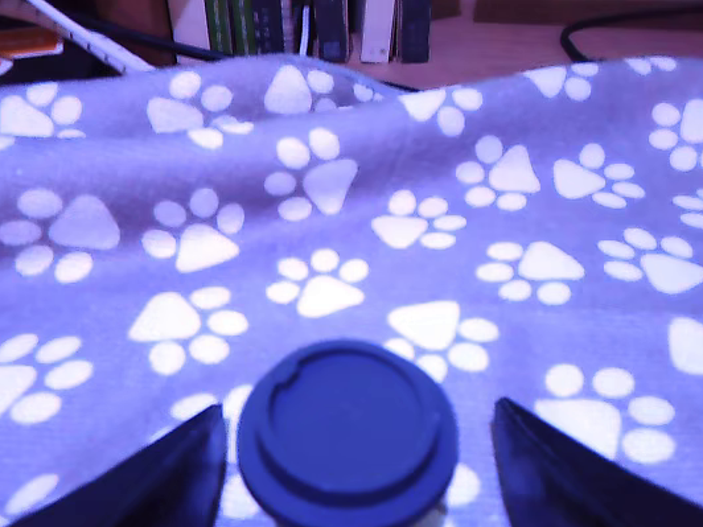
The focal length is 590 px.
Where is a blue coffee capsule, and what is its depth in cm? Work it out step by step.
Pixel: (348, 431)
Opposite edges: (254, 390), (423, 513)
Span in pixels = √((423 - 254)² + (513 - 390)²) = 209 px
Actual span ≈ 3.3 cm
Distance from the camera = focal length · actual span / span in pixels = 590 · 3.3 / 209 = 9.3 cm
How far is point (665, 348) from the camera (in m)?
0.160
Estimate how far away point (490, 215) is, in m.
0.209
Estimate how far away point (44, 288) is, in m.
0.179
